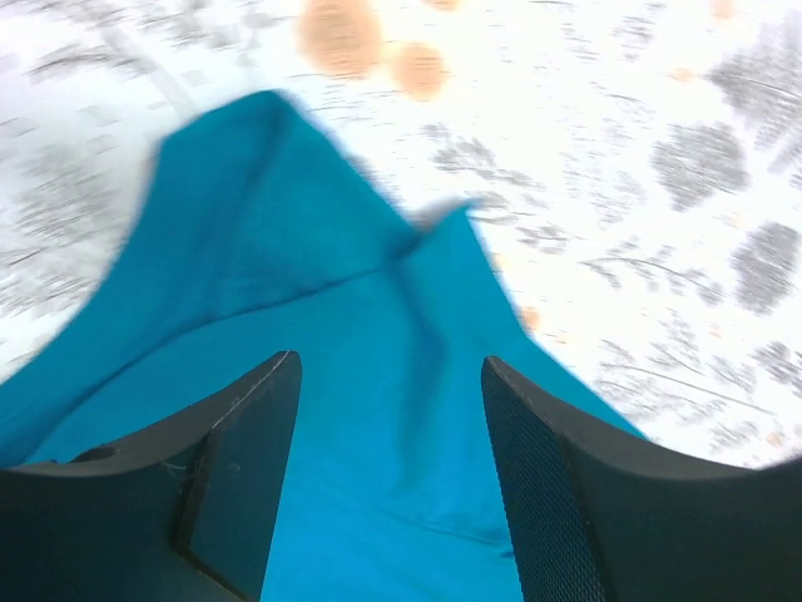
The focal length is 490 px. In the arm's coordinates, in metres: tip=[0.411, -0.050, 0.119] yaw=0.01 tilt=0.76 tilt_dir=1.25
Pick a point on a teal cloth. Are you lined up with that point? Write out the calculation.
Teal cloth: pixel (263, 251)
Spot straight below the gripper: (331, 310)
Offset right in the image ≈ -0.031 m
Offset up in the image ≈ 0.028 m
Image right, in the arm's axes = (cos(yaw), sin(yaw)) = (cos(0.01), sin(0.01)) = (1.000, 0.010)
Image up, in the arm's axes = (-sin(yaw), cos(yaw)) = (-0.010, 1.000)
Move = offset right × image right + offset up × image up = -0.031 × (1.000, 0.010) + 0.028 × (-0.010, 1.000) = (-0.031, 0.028) m
Goal = tip + move = (0.411, -0.050) + (-0.031, 0.028) = (0.380, -0.022) m
Length of the move = √((-0.031)² + 0.028²) = 0.042 m
Lined up (within 0.02 m)? 0.042 ≥ 0.02, so no
